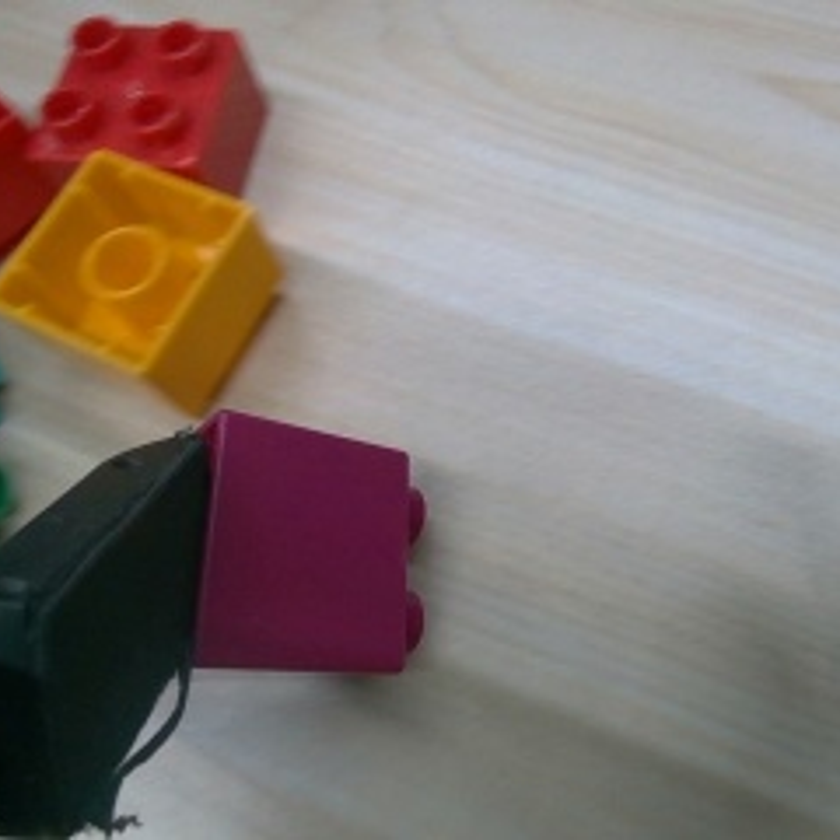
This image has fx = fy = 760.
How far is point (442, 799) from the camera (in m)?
0.107
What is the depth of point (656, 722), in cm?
10.9
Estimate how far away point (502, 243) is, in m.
0.141
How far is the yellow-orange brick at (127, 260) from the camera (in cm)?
11.9
